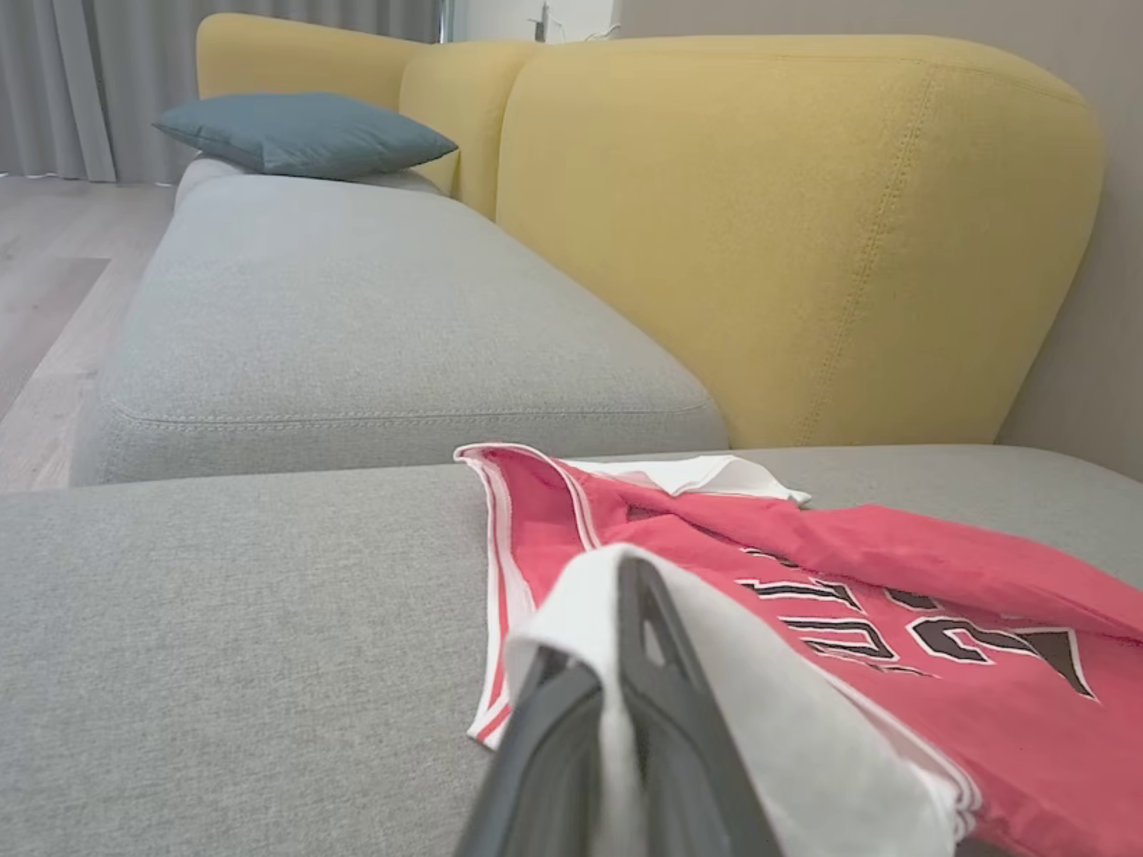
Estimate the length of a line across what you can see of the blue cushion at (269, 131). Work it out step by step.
True size ≈ 65.1 cm
Edges: (155, 123), (455, 146)
Apparent size = √((455 − 155)² + (146 − 123)²) = 301 px
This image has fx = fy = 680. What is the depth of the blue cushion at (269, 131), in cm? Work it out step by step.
Depth = focal length × true size / apparent size = 680 × 65.1 / 301 = 147.1 cm
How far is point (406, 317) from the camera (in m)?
0.631
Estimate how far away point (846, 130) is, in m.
0.580
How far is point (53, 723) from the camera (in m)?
0.201
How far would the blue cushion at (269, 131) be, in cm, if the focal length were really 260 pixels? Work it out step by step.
Depth = focal length × true size / apparent size = 260 × 65.1 / 301 = 56.2 cm
